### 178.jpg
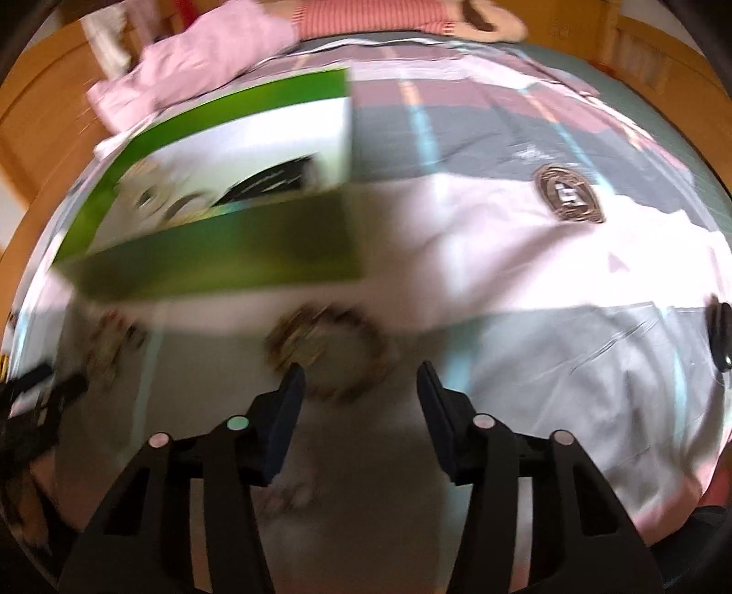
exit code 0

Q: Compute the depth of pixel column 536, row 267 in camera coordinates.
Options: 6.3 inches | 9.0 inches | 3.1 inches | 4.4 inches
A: 6.3 inches
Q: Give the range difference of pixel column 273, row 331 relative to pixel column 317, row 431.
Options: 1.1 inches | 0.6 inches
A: 1.1 inches
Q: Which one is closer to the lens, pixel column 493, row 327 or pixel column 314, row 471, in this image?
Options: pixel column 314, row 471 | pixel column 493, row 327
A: pixel column 314, row 471
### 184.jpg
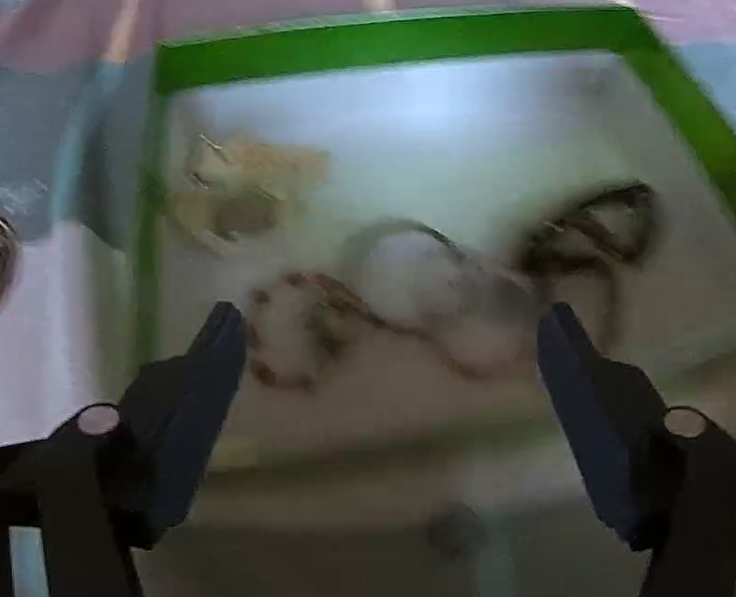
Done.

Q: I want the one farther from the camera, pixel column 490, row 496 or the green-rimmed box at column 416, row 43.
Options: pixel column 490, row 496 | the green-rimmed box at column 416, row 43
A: the green-rimmed box at column 416, row 43
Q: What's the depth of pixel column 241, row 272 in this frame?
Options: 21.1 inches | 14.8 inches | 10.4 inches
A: 10.4 inches
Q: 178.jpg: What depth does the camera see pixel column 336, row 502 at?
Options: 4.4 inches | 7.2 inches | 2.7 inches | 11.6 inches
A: 4.4 inches
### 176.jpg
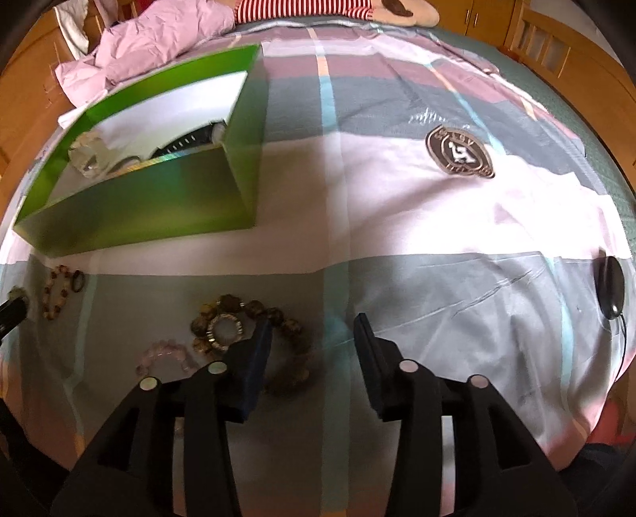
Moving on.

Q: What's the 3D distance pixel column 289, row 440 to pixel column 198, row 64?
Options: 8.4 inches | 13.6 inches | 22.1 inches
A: 13.6 inches
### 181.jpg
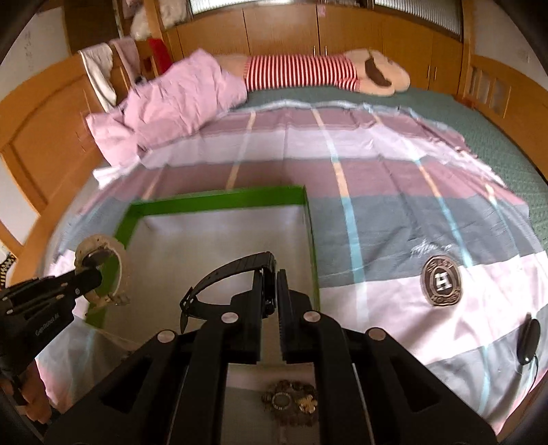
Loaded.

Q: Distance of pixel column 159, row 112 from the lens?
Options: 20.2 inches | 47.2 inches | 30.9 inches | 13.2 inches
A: 20.2 inches
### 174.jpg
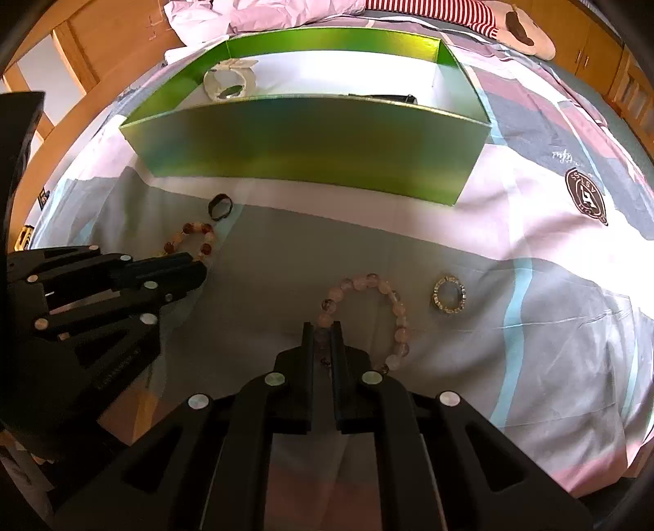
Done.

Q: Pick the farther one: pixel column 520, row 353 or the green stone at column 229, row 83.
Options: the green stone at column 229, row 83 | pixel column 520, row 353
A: the green stone at column 229, row 83
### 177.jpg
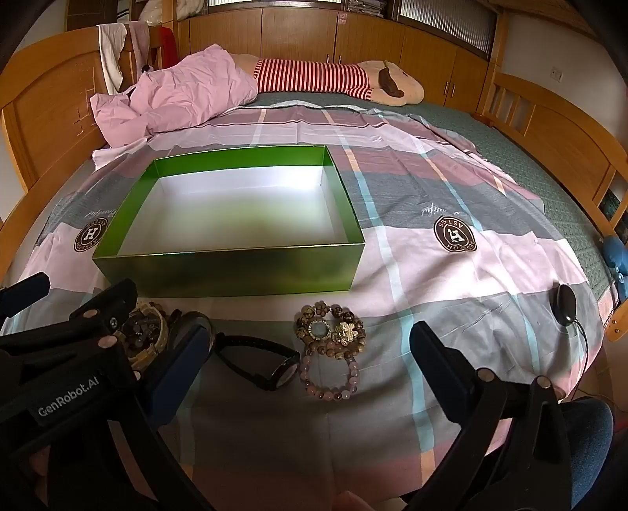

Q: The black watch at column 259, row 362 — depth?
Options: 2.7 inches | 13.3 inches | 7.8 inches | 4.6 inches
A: 7.8 inches
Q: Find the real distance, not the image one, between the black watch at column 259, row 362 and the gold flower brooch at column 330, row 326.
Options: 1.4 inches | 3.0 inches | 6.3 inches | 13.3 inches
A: 3.0 inches
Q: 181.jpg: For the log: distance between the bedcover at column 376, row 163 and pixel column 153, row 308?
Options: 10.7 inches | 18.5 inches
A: 18.5 inches
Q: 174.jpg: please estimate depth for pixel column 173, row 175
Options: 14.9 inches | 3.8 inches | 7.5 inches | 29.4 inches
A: 7.5 inches
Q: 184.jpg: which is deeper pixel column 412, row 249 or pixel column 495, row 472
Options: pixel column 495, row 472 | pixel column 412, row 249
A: pixel column 412, row 249
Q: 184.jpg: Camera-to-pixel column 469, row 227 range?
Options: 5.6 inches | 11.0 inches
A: 11.0 inches
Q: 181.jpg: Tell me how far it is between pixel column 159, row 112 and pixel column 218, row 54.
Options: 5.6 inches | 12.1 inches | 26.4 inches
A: 26.4 inches
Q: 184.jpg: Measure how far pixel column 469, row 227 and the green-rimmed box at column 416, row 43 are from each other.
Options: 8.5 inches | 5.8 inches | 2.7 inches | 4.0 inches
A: 4.0 inches
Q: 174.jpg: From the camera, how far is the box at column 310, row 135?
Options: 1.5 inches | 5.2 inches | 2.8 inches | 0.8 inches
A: 5.2 inches
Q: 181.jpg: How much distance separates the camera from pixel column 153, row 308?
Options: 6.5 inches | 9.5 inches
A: 9.5 inches
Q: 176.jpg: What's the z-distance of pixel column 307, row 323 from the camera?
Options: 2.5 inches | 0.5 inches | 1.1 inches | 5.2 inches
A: 5.2 inches
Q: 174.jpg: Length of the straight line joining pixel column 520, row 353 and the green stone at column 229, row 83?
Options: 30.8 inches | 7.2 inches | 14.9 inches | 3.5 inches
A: 14.9 inches
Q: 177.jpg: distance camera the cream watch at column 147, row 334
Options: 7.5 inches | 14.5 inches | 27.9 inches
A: 7.5 inches
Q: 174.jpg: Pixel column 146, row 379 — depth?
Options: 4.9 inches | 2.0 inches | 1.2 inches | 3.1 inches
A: 4.9 inches
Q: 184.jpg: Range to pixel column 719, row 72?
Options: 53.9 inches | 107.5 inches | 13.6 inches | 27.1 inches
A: 13.6 inches
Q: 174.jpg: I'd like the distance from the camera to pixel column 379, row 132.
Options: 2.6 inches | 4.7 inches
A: 4.7 inches
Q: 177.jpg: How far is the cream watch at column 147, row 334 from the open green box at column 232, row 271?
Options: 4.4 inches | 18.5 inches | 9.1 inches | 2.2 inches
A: 4.4 inches
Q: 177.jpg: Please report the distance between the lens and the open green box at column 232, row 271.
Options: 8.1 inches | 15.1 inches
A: 8.1 inches
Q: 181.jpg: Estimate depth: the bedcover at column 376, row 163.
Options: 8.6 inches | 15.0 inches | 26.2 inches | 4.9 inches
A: 15.0 inches
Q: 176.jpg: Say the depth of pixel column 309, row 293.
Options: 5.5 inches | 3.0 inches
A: 5.5 inches
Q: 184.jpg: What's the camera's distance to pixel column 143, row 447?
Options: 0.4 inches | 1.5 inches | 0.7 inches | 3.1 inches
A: 3.1 inches
